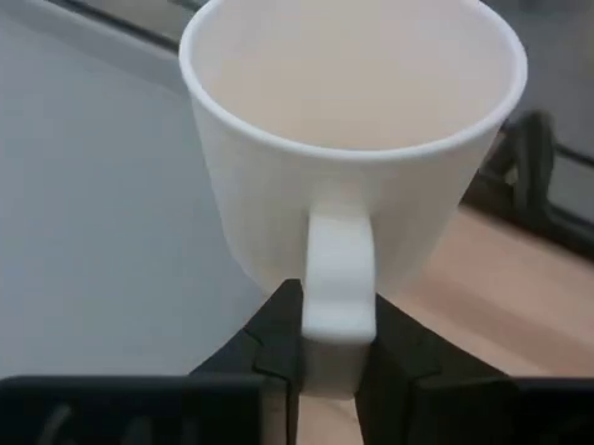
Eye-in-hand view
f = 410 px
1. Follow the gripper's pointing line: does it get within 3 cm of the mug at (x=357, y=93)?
no
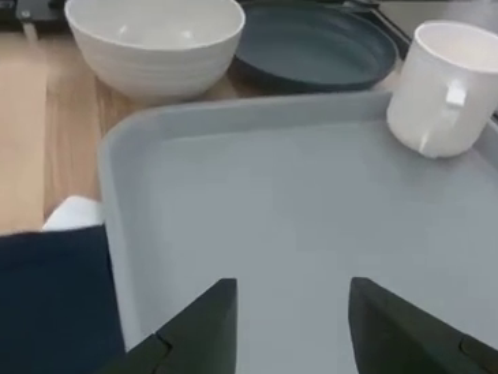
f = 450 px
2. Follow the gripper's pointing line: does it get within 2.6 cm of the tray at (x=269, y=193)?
no
